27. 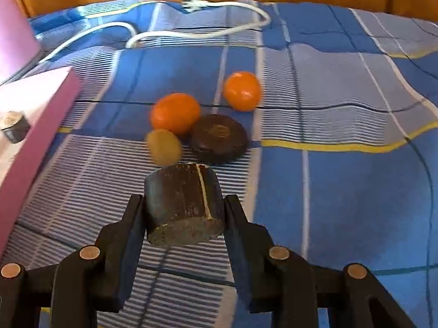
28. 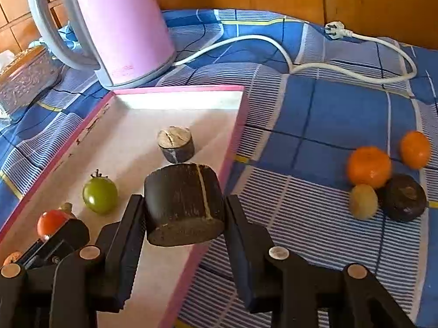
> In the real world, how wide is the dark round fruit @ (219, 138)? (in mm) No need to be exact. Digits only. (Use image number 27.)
44
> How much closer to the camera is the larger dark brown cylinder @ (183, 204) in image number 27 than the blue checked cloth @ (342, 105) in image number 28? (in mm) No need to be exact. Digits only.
163
